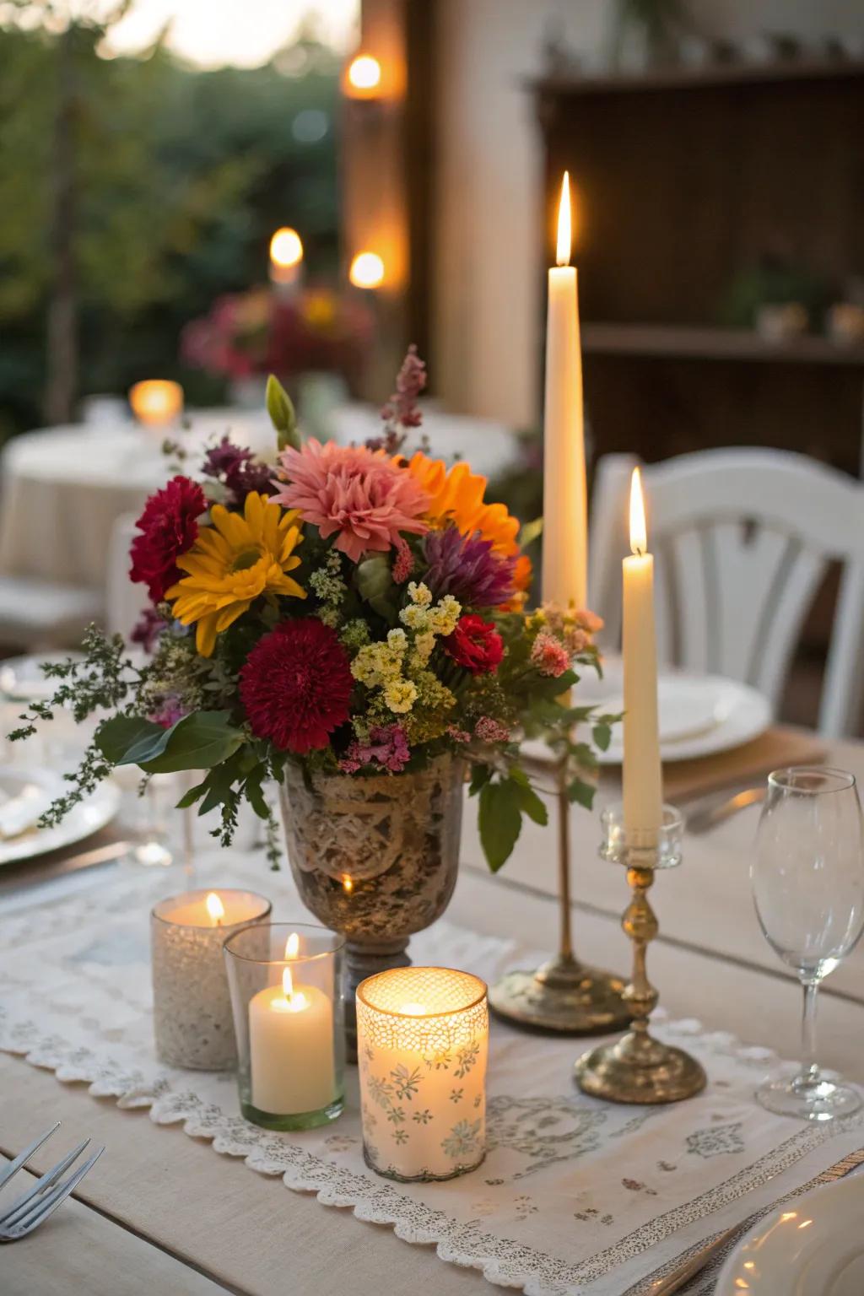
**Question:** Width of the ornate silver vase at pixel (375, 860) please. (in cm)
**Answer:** 10.3 cm

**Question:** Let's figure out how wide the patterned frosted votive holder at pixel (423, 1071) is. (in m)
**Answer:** 0.071 m

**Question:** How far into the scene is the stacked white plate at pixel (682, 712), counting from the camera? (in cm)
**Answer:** 210.5 cm

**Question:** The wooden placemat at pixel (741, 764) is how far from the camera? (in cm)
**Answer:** 206.1 cm

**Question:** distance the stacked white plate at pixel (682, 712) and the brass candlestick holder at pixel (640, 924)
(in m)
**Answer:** 0.641 m

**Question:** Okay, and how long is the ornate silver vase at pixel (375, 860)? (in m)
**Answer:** 0.173 m

